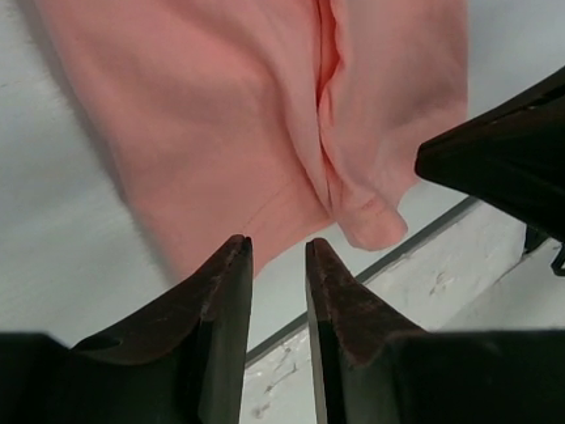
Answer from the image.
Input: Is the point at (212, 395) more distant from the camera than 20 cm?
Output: no
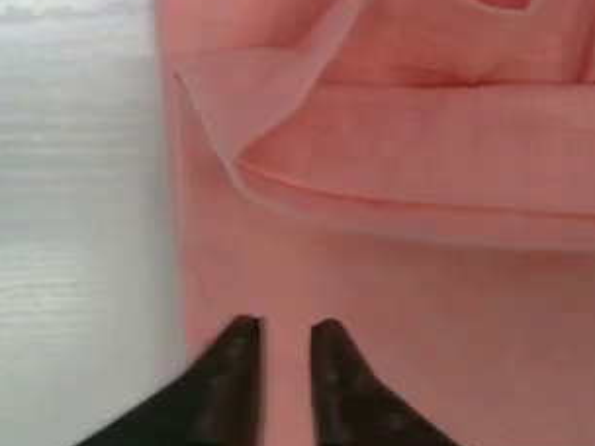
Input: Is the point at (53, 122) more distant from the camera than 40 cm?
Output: no
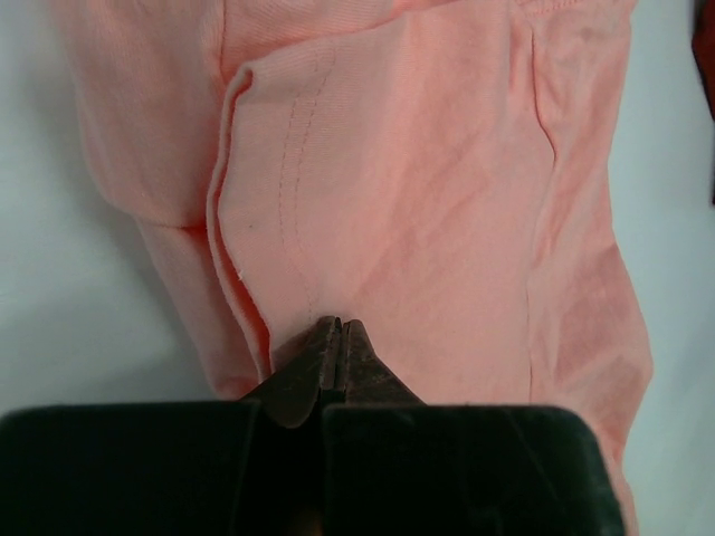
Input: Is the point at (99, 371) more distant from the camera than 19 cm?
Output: no
